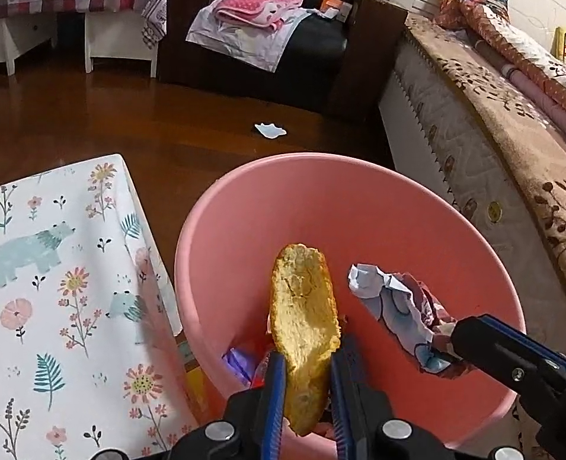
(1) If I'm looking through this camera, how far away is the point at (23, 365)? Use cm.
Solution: 15.1 centimeters
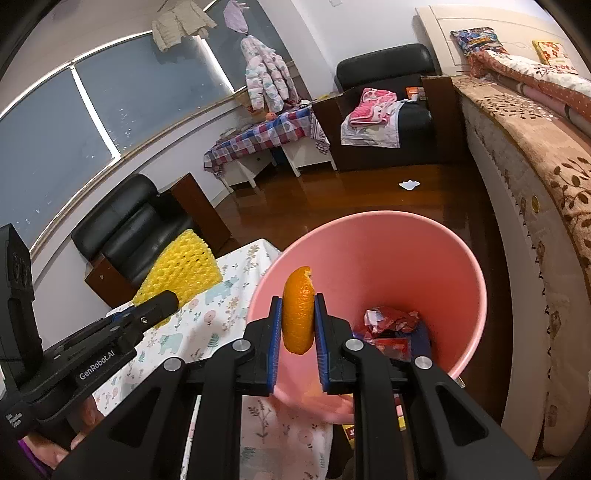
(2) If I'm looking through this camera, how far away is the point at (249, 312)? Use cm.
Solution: 21.4 centimeters
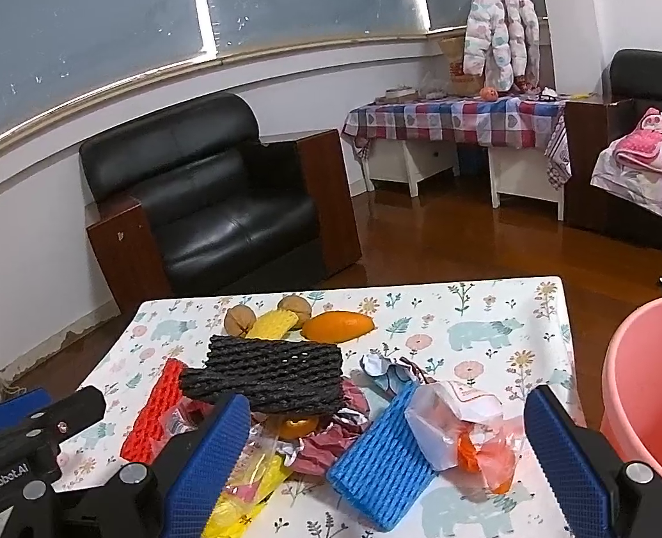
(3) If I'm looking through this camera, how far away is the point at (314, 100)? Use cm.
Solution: 203.8 centimeters
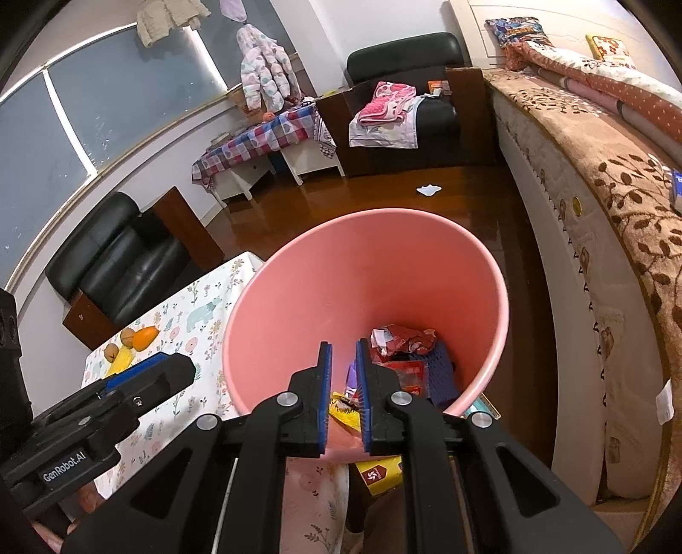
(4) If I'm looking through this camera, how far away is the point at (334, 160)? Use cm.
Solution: 152.2 centimeters
